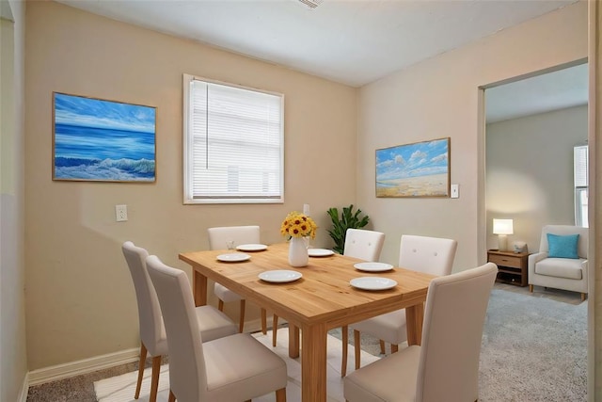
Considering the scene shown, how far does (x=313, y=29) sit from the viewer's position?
2.59 meters

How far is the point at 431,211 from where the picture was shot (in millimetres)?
3131

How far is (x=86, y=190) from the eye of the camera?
7.67ft

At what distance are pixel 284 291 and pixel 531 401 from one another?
1.72 meters

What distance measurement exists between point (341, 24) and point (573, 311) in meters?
3.88

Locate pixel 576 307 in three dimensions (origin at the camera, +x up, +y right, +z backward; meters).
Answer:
(-1.22, 3.15, -3.65)

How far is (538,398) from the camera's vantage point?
193 centimetres

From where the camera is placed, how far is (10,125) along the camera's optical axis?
1.71 meters

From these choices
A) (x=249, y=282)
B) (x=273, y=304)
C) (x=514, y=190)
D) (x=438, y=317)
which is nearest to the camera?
(x=438, y=317)

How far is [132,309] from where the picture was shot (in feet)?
8.30

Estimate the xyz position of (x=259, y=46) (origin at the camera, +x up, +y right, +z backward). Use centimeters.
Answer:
(139, -38, -288)

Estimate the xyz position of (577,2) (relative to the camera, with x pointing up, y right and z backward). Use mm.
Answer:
(1373, 1910, -2207)

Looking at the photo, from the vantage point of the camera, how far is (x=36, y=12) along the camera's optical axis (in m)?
2.18

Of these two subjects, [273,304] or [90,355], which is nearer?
[273,304]

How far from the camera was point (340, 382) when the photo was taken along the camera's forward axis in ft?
6.93

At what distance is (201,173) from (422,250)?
1959 mm

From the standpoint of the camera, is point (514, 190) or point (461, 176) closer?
point (461, 176)

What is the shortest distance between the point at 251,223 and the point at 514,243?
4.46 metres

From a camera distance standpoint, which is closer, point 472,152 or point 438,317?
point 438,317

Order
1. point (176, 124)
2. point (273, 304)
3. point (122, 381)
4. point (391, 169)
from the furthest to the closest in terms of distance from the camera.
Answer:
point (391, 169) → point (176, 124) → point (122, 381) → point (273, 304)

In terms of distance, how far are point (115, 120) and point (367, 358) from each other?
2.64m

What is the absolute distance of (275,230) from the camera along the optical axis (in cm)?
328

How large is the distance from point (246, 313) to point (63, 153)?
200cm
